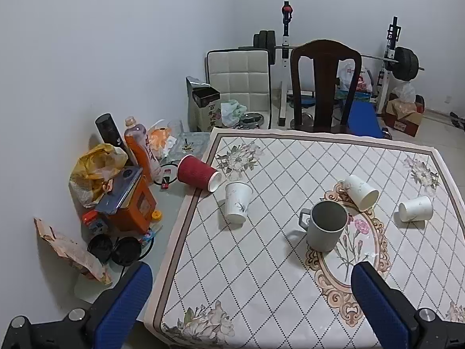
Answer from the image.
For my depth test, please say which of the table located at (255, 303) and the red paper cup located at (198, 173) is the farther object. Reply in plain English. As for the table located at (255, 303) and the red paper cup located at (198, 173), the farther away is the red paper cup.
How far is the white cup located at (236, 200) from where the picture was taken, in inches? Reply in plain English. The white cup located at (236, 200) sits 24 inches from the camera.
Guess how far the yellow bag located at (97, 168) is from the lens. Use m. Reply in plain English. The z-distance from the camera to the yellow bag located at (97, 168) is 0.56 meters.
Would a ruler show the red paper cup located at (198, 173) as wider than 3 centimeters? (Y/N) Y
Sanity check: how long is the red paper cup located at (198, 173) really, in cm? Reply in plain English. The length of the red paper cup located at (198, 173) is about 13 centimeters.
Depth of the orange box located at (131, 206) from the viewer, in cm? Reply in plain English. Seen from the camera, the orange box located at (131, 206) lies at a depth of 54 centimeters.
